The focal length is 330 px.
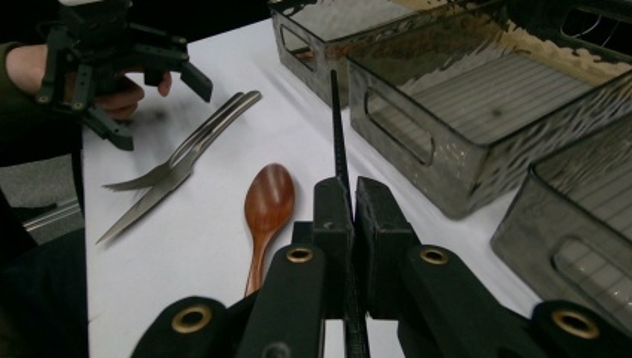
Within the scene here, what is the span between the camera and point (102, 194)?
30.9 cm

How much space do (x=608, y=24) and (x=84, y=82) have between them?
0.489 metres

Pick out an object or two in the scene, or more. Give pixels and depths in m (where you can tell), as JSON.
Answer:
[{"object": "wooden spoon", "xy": [269, 197], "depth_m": 0.255}, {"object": "thin black chopstick", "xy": [336, 127]}]

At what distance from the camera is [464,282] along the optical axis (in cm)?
6.0

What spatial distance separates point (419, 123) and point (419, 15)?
0.161m

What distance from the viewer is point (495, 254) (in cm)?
22.0

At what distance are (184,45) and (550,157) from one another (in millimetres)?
335

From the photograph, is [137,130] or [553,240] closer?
[553,240]

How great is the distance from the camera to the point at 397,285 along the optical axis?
0.246 feet

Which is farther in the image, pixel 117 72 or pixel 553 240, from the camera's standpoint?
pixel 117 72

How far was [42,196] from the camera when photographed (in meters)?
1.320

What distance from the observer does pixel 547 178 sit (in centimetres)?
19.4

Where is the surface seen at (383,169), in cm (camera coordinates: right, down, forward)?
(6.0, -0.9, 28.7)

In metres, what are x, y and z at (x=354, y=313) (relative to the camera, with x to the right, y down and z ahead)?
(0.009, 0.033, 0.078)

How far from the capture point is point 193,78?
327 millimetres

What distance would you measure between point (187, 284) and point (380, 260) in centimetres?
20.2

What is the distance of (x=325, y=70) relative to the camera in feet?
1.073
